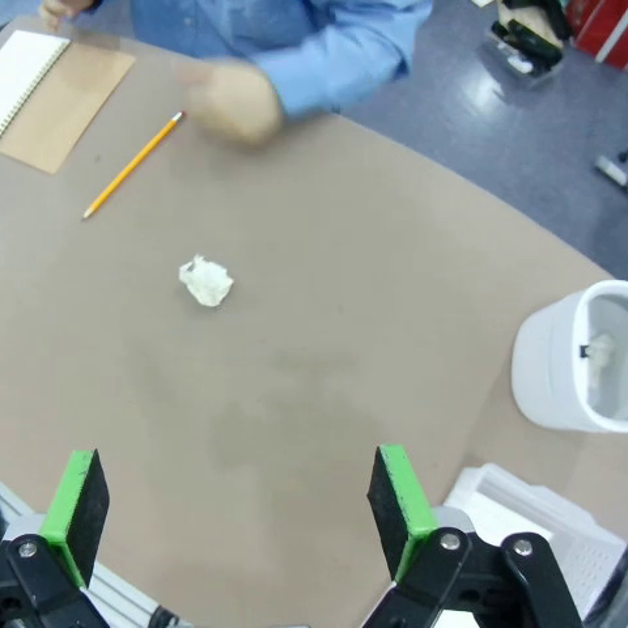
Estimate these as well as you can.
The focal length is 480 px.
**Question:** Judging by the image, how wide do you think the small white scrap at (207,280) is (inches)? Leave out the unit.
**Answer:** 2.1

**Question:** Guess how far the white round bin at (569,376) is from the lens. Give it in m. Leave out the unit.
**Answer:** 0.335

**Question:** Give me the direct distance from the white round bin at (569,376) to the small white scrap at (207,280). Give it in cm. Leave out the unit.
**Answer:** 36.7

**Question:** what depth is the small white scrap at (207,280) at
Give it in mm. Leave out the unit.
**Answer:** 501

